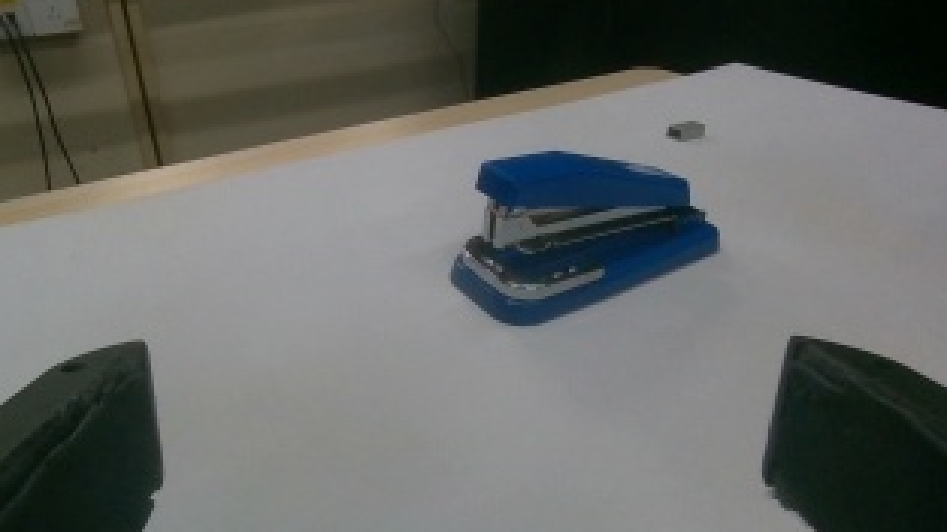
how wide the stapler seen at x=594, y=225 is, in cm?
Around 6.8 cm
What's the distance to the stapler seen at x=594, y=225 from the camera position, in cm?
Around 29.4 cm
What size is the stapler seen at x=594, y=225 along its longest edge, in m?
Around 0.110 m
